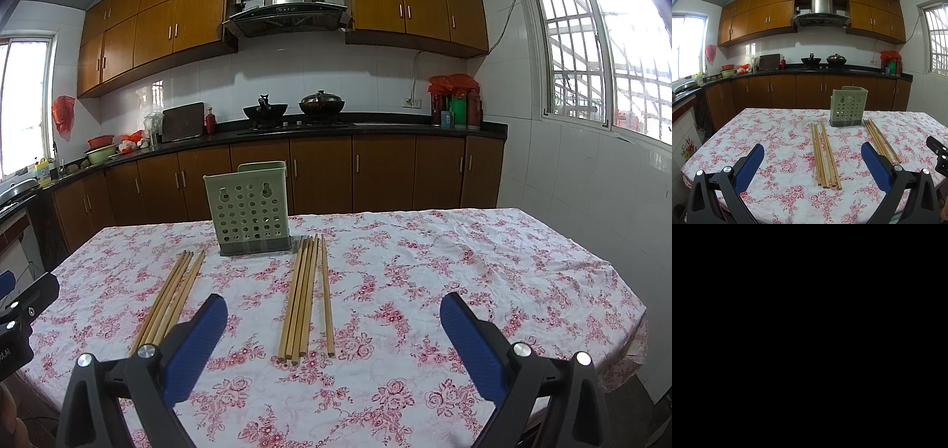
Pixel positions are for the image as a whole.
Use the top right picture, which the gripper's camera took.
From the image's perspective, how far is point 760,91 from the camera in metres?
1.631

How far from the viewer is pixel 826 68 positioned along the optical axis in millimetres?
1612

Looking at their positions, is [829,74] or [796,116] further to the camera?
[829,74]

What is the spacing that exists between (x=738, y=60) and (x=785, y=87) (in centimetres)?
147.3

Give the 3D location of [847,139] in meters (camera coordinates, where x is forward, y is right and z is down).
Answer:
(0.357, 0.123, 0.090)

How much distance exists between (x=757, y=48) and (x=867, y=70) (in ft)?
7.245

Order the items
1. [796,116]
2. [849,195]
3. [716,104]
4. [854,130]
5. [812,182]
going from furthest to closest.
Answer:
1. [716,104]
2. [796,116]
3. [854,130]
4. [812,182]
5. [849,195]

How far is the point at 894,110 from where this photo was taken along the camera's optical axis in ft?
5.316

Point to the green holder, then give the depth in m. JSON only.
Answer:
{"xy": [847, 108], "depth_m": 0.413}

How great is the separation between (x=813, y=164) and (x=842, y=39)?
7.066 ft

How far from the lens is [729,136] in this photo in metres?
0.351

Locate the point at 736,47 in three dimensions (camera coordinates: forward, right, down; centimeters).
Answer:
(190.1, -161.5, -138.8)

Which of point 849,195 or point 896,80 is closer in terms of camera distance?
point 849,195

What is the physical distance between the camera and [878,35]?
1.442 m

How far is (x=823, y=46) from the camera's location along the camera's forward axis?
184.6 cm

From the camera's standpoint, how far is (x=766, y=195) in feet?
0.583

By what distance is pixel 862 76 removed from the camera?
4.824 ft

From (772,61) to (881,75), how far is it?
1861 millimetres
